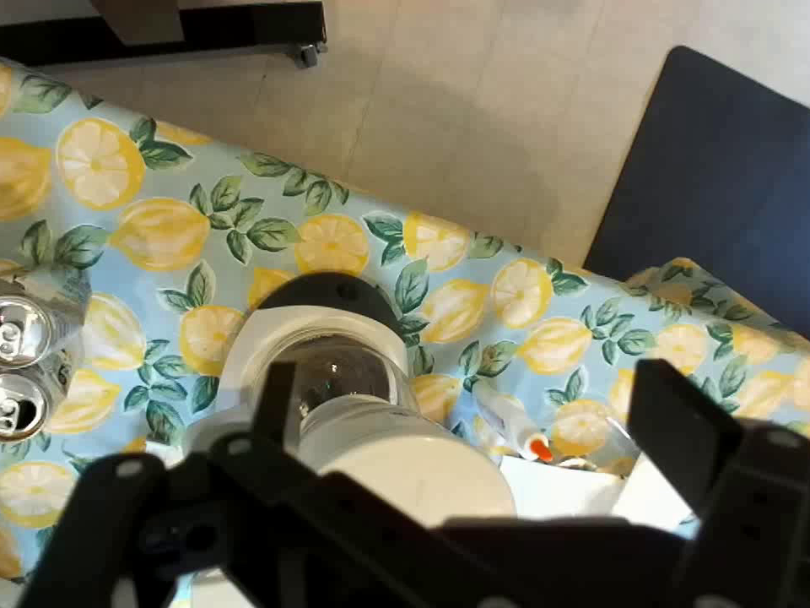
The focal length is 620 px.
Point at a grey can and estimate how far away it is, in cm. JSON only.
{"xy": [16, 395], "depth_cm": 45.5}
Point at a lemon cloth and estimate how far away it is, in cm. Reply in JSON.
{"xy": [91, 187], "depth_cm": 57.3}
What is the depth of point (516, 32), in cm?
143.9
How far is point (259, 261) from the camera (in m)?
0.624
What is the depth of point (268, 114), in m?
1.371
